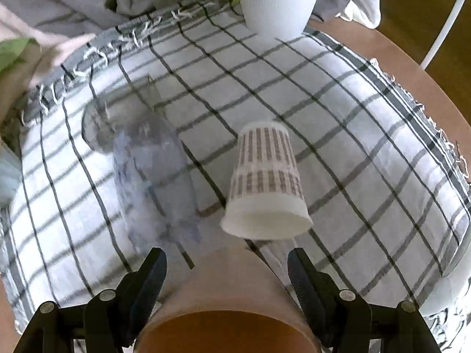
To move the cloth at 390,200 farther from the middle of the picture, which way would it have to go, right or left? right
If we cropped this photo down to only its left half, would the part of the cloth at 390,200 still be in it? no
